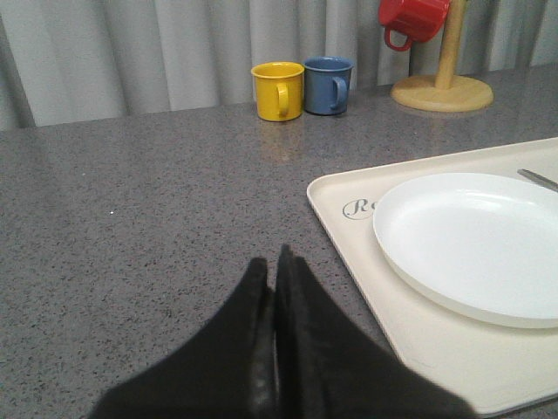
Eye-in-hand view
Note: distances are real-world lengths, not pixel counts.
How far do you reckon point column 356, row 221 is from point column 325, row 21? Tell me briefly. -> Roughly 16.0 inches in a straight line.
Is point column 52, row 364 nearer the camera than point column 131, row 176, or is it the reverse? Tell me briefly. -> Point column 52, row 364, I think.
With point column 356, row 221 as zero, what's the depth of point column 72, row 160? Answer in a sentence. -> Point column 72, row 160 is farther by 5.5 inches.
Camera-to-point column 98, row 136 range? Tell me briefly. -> 23.5 inches, roughly.
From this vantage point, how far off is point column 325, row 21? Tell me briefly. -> 26.6 inches from the camera.
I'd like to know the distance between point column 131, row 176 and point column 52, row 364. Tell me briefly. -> Around 9.9 inches, point to point.
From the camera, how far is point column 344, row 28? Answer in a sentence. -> I'd say 26.4 inches.
